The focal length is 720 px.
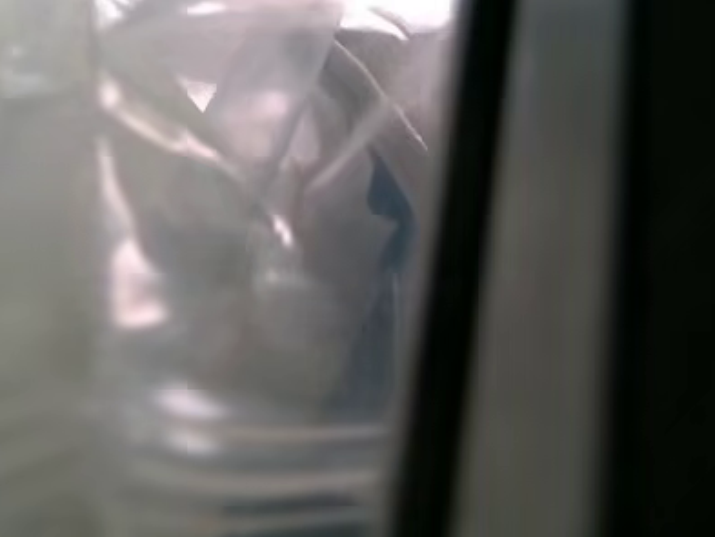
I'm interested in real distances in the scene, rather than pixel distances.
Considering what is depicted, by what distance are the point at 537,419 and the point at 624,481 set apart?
1.7 centimetres

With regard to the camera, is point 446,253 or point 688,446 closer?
point 688,446

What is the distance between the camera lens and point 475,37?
0.094 m

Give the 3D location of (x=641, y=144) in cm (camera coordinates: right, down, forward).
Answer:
(3.3, -1.4, 8.1)

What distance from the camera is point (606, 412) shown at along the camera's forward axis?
0.079 m

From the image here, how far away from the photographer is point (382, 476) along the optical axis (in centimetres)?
10.4

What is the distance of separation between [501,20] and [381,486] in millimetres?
66

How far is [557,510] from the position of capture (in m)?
0.083

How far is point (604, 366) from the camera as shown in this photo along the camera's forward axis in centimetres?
8.0

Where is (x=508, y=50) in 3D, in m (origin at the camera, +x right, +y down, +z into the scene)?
(0.020, -0.029, 0.092)

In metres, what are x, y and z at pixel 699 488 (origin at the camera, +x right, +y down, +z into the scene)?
(0.033, 0.022, 0.069)

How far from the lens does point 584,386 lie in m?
0.082

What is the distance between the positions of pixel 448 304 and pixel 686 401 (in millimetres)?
37

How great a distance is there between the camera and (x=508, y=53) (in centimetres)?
9.2

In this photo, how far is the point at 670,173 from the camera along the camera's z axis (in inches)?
3.17

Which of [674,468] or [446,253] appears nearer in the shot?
[674,468]

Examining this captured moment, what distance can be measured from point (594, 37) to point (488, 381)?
0.148ft

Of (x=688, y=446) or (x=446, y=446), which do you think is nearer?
(x=688, y=446)

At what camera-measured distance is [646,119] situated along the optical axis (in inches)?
3.22

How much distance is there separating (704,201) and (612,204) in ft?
0.034
